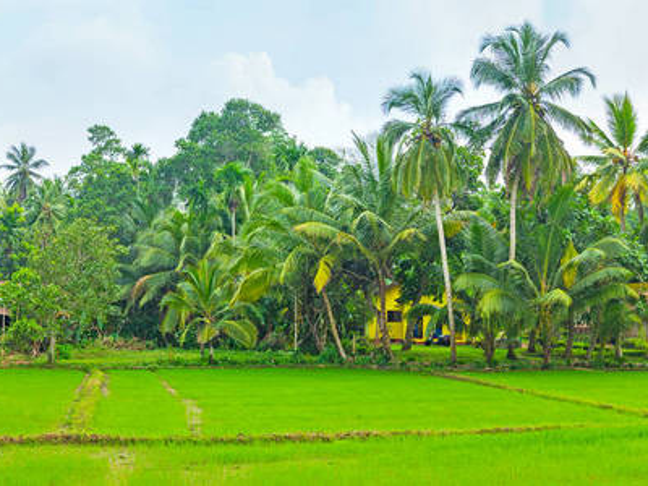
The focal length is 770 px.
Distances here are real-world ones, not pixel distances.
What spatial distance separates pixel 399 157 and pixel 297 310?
753cm

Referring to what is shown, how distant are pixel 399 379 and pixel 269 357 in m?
7.05

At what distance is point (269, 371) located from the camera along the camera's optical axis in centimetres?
2237

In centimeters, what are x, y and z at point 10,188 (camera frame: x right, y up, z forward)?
(-2079, 360, 5028)

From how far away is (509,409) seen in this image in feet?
45.2

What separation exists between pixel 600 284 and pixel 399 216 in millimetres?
6212

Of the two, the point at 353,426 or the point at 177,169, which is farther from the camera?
the point at 177,169

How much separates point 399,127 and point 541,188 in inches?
230

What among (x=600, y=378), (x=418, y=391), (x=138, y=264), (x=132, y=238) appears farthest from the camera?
(x=132, y=238)

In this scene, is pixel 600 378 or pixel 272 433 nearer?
pixel 272 433

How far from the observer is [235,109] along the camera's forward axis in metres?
48.7

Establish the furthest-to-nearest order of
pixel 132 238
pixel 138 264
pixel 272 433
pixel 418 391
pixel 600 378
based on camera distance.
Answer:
pixel 132 238
pixel 138 264
pixel 600 378
pixel 418 391
pixel 272 433

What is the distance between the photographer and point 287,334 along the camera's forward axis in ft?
102

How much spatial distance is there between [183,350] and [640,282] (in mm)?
18092

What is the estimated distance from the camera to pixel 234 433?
1064 centimetres

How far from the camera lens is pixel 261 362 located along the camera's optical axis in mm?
25098

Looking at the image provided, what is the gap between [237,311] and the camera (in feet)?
92.9

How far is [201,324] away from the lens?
1212 inches

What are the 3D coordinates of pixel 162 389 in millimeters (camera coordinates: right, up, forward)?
(-3577, -3247, 16986)

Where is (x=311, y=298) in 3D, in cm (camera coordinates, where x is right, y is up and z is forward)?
(-45, -197, 2738)

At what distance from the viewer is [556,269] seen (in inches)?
900

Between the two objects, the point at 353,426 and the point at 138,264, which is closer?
the point at 353,426

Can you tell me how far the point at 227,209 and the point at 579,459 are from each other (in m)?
26.8
